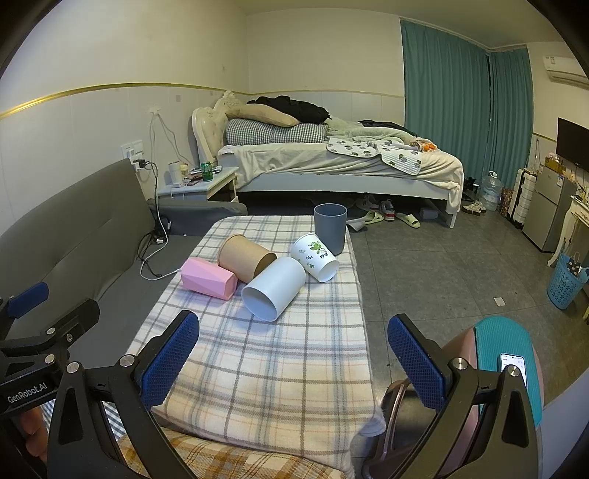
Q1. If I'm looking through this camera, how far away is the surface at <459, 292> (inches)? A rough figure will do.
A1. 40 inches.

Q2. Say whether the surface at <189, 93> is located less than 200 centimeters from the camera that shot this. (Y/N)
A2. Y.

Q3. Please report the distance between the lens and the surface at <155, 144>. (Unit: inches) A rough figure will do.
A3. 44 inches.

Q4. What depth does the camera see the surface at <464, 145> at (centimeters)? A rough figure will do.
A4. 240 centimeters.

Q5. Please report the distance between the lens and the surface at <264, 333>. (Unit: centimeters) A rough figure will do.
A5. 34 centimeters.

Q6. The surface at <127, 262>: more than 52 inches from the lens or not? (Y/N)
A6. N.

